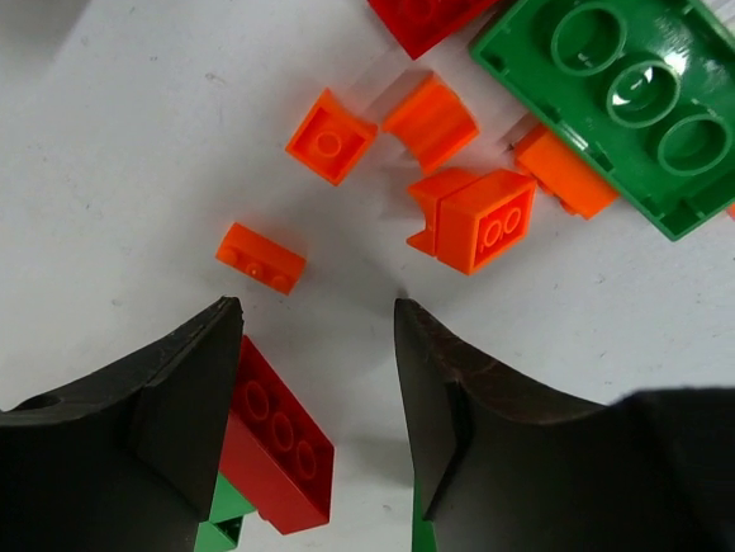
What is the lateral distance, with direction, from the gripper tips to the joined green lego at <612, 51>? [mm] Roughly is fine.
right: 59

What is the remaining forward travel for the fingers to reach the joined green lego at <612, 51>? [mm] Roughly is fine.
6

